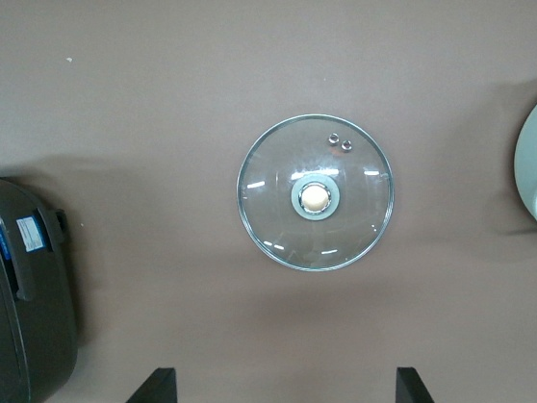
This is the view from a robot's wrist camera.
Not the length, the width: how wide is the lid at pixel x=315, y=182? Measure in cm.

23.6

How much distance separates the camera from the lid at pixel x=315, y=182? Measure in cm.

53.6

